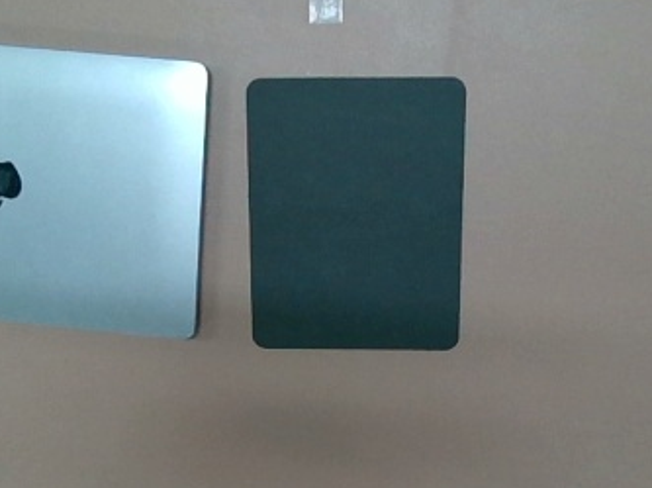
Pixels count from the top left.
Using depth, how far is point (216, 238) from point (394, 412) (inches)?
7.8 in.

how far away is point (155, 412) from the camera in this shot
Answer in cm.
61.6 cm.

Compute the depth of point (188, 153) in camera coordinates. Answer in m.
0.575 m.

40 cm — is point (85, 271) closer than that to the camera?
No.

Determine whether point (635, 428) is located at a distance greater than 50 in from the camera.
No.

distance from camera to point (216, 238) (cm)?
59.3 cm.

